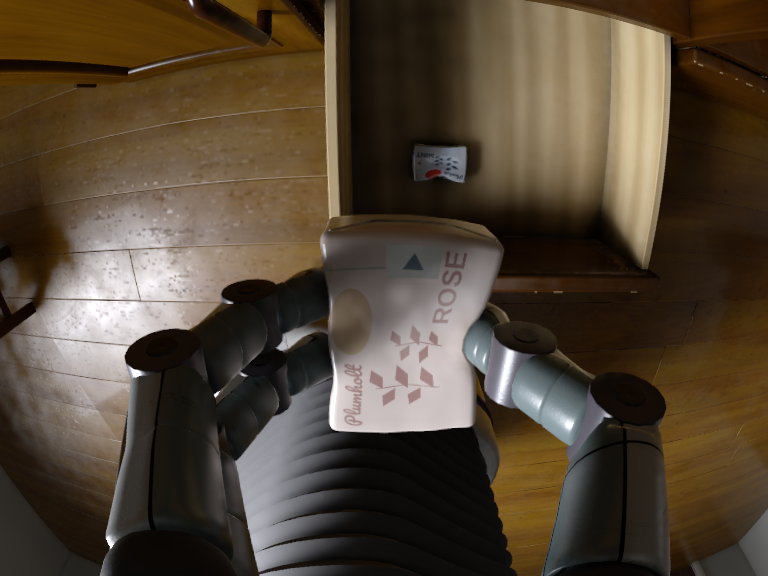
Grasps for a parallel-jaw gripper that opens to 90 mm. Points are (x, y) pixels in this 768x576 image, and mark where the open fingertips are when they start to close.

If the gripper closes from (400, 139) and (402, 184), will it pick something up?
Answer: No

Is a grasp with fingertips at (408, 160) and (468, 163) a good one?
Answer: Yes

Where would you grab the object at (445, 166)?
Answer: [[438, 184], [439, 138]]

